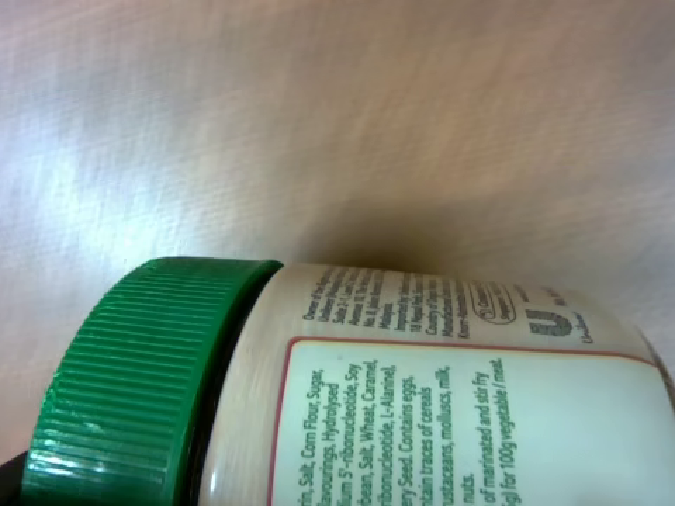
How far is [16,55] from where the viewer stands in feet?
0.458

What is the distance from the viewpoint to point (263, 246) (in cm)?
13.7

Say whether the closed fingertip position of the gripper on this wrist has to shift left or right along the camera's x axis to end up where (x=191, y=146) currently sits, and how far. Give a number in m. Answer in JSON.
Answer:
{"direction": "left", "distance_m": 0.044}

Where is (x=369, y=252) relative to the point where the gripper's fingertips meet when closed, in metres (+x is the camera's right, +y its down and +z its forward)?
(0.008, -0.035, 0.038)

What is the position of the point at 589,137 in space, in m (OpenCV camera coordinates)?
(0.067, -0.031, 0.119)

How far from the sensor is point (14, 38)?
0.139 meters

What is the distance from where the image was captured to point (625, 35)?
11.4cm

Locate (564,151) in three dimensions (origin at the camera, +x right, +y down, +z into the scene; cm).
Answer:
(6.1, -2.7, 12.1)

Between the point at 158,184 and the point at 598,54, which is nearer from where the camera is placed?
the point at 598,54

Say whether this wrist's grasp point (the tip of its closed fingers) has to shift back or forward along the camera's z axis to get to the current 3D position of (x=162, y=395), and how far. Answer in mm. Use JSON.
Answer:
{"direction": "back", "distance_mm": 35}

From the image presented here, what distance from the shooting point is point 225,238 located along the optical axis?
0.454 ft

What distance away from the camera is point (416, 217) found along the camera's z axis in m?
0.129

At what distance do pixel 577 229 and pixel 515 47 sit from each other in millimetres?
52

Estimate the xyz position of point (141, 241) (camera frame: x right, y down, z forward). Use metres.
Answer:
(-0.061, -0.004, 0.143)

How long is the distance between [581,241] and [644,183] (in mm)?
22

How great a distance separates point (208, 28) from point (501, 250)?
10.4cm

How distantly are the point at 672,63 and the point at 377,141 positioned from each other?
0.254ft

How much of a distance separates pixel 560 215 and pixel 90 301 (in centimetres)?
14.6

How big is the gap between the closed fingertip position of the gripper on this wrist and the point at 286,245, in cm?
5.8

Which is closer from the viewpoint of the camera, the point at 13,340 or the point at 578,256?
the point at 578,256

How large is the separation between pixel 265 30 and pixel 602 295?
0.394 feet

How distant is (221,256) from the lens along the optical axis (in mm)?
140

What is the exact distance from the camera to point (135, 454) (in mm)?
58

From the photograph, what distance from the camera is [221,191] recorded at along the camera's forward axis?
0.448 ft
